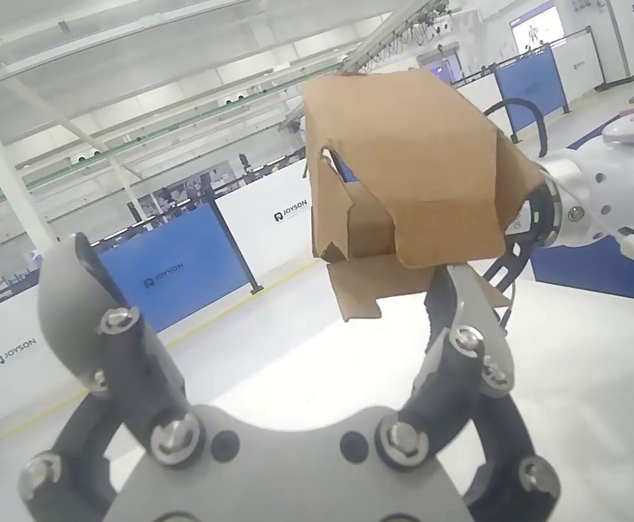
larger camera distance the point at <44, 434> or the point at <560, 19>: the point at <560, 19>
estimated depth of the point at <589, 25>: 4.19 m
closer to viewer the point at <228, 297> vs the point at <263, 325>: the point at <263, 325>
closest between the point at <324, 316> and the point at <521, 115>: the point at <324, 316>
